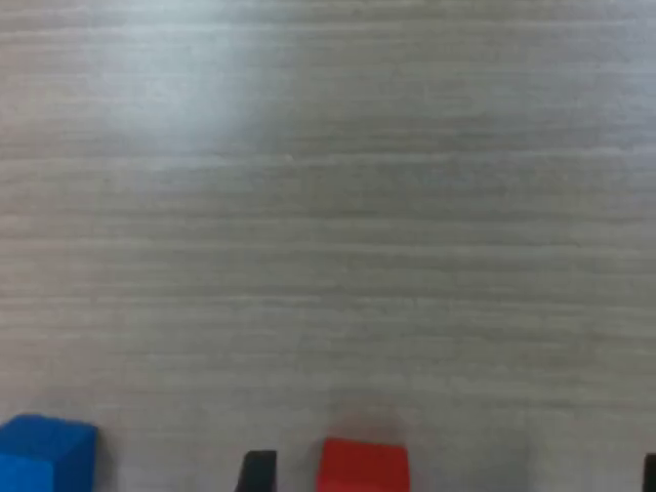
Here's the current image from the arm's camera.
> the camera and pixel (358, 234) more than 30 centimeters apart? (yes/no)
no
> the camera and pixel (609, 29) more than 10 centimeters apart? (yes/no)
yes
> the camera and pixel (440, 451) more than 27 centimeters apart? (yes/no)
no
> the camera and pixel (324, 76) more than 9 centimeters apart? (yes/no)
yes
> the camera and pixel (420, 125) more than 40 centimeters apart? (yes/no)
no
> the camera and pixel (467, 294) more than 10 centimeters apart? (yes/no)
yes
